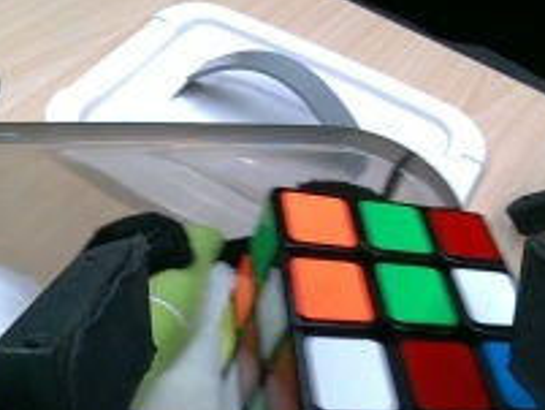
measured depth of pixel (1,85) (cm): 37.8
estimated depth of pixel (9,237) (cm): 19.9
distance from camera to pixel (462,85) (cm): 41.5
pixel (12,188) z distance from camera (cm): 18.9
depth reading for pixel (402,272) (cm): 14.0
